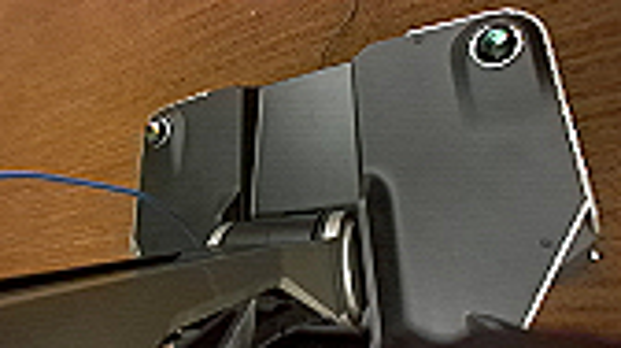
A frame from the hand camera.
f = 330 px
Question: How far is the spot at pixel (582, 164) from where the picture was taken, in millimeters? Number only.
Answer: 338

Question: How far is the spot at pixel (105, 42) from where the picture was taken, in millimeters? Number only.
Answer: 961

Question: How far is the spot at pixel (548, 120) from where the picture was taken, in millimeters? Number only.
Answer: 362

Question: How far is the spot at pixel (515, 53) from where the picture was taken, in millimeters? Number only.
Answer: 380

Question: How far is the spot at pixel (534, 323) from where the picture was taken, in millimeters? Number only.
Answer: 366

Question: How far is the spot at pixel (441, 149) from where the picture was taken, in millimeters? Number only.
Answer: 400

